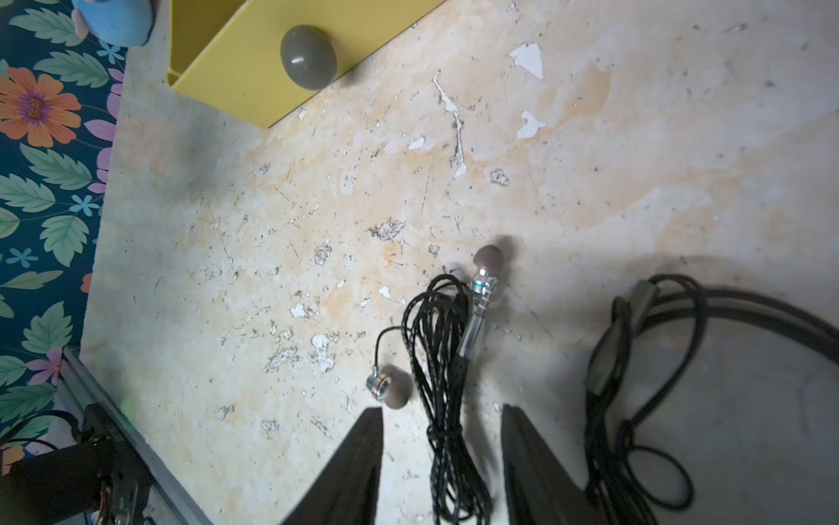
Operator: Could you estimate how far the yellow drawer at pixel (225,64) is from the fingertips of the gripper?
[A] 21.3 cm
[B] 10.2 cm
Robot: [A] 21.3 cm
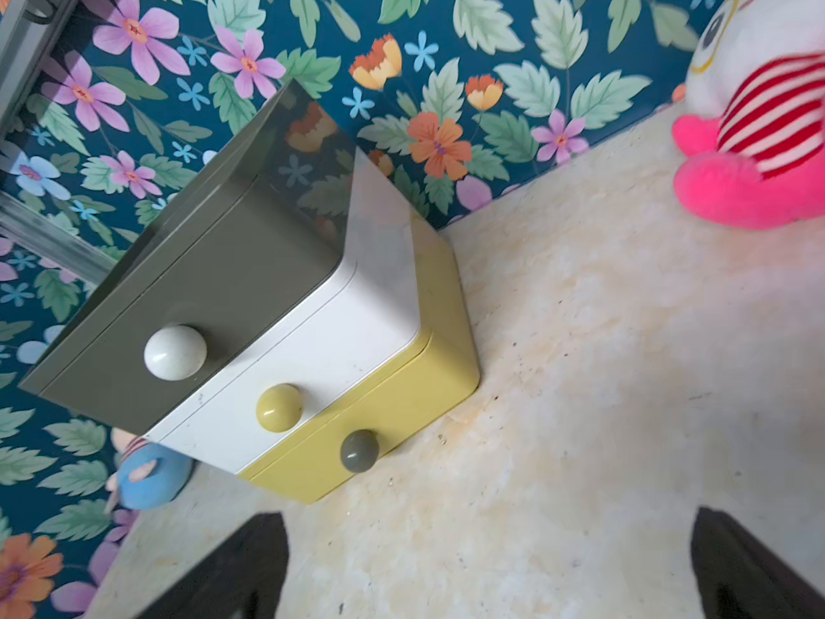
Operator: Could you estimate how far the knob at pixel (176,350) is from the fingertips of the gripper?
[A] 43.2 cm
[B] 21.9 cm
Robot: [B] 21.9 cm
